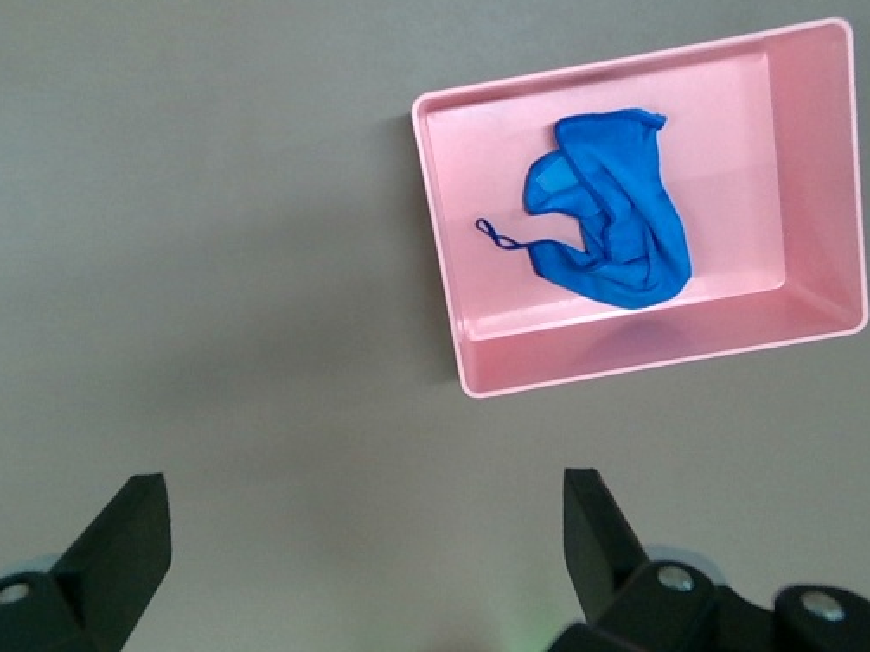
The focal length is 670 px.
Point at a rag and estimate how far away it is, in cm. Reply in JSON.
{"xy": [616, 227], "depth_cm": 57.3}
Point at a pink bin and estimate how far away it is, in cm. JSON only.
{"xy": [824, 185], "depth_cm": 53.4}
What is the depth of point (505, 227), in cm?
60.4
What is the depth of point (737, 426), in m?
0.640
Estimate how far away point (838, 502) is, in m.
0.654
